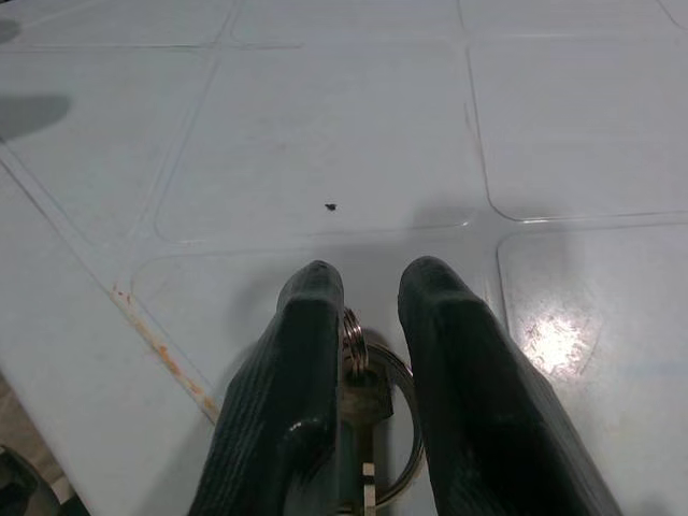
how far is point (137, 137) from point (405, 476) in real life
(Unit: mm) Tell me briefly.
roughly 140 mm
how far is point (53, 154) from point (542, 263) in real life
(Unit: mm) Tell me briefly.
roughly 171 mm
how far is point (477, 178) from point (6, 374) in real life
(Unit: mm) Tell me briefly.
roughly 145 mm
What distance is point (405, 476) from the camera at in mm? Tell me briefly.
Somewhere near 96 mm.
